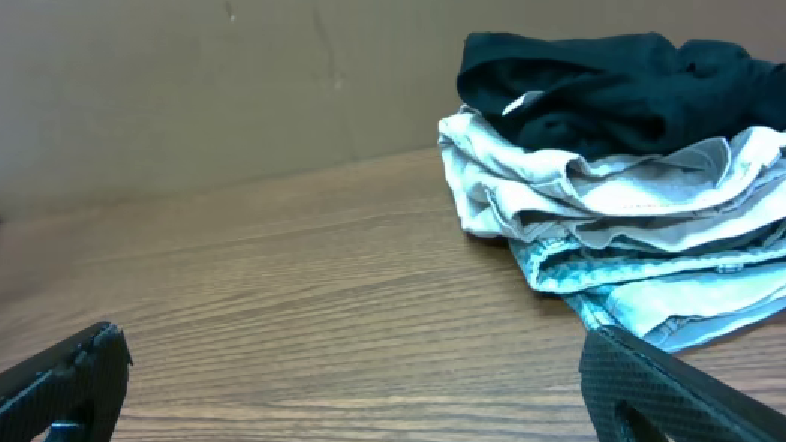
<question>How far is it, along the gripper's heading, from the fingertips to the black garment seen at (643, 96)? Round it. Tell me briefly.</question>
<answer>0.22 m more.</answer>
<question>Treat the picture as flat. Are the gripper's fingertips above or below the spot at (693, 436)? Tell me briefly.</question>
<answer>The gripper's fingertips appear above the spot at (693, 436) in the picture.</answer>
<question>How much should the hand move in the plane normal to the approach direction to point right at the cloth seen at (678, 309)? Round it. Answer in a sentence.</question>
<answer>Shift 0.19 m to the right and 0.12 m down.</answer>
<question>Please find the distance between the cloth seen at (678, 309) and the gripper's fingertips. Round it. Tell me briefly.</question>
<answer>0.26 m.</answer>
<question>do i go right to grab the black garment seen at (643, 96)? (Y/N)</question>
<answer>Y</answer>
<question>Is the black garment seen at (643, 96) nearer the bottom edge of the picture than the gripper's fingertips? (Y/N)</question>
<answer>N.</answer>
